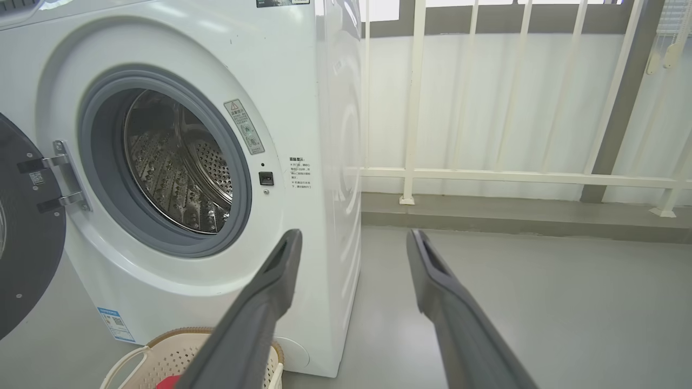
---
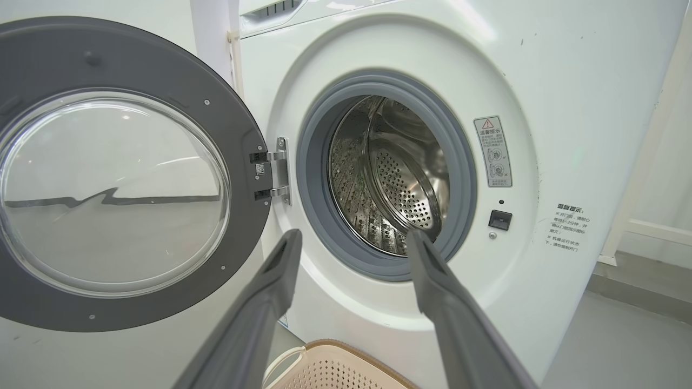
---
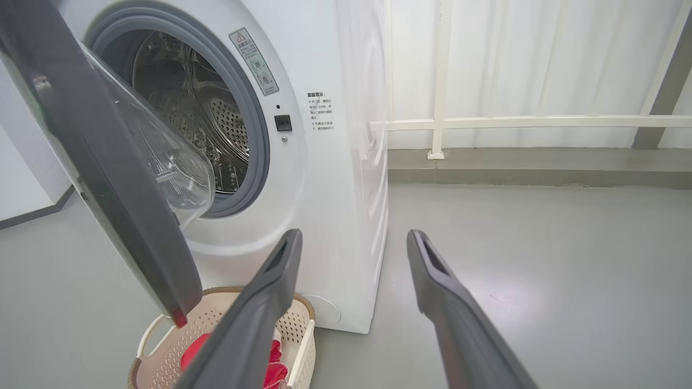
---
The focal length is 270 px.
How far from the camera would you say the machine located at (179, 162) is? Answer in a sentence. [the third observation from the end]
The machine located at (179, 162) sits about 82 centimetres away.

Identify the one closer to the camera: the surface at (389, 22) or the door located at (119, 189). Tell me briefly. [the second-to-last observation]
Should be the surface at (389, 22).

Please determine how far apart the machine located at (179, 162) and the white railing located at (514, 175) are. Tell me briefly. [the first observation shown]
Roughly 139 centimetres in a straight line.

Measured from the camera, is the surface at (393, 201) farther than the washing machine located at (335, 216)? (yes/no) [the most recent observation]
Yes

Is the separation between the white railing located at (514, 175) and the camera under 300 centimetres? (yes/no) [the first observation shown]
Yes

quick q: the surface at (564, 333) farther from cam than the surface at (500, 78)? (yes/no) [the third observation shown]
No

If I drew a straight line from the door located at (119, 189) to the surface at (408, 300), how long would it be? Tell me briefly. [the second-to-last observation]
Roughly 49 centimetres in a straight line.

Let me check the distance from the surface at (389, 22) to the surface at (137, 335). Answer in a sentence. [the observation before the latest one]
That's roughly 97 centimetres.

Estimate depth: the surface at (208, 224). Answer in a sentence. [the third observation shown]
It's 54 centimetres away.

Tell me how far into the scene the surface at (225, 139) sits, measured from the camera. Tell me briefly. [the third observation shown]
Around 85 centimetres.

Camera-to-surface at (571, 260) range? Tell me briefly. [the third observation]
Roughly 73 centimetres.

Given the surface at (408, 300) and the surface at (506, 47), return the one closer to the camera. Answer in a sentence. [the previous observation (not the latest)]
The surface at (506, 47) is nearer the lens.

